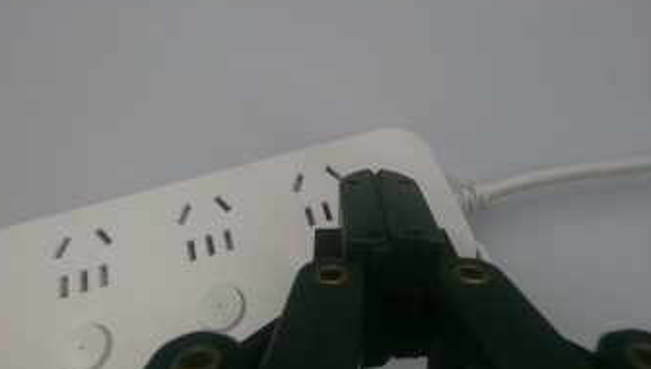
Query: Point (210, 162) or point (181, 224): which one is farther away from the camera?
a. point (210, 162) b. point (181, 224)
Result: a.
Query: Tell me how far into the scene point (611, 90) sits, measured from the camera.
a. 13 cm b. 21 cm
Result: b.
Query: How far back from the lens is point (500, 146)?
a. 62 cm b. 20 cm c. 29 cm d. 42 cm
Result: b.
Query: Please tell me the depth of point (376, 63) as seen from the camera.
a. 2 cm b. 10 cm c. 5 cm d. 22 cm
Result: d.
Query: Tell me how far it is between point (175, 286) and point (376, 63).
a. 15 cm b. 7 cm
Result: a.
